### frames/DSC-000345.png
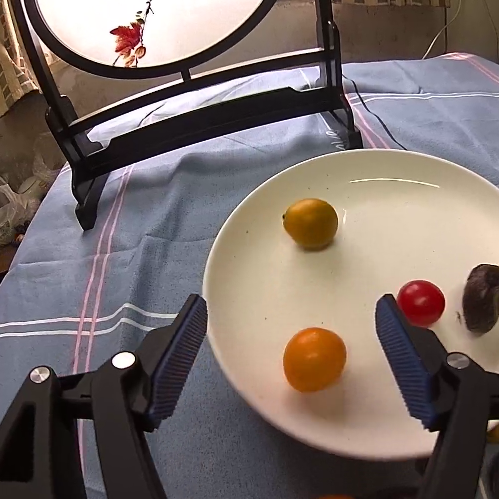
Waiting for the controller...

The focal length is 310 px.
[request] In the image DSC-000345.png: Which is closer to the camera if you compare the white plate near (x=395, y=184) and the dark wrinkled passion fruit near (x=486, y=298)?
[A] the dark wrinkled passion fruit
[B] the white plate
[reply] A
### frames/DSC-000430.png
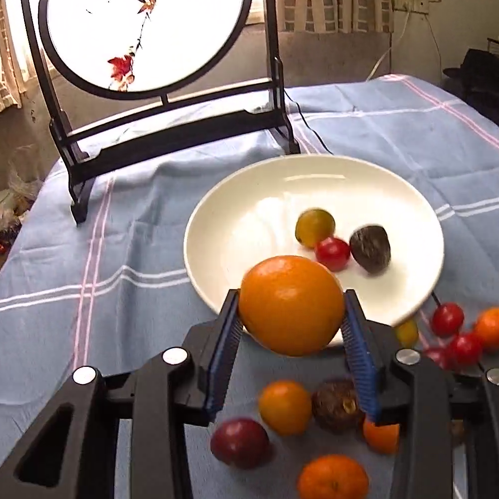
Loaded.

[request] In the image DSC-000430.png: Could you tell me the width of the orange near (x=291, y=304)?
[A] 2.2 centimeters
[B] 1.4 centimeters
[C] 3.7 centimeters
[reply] C
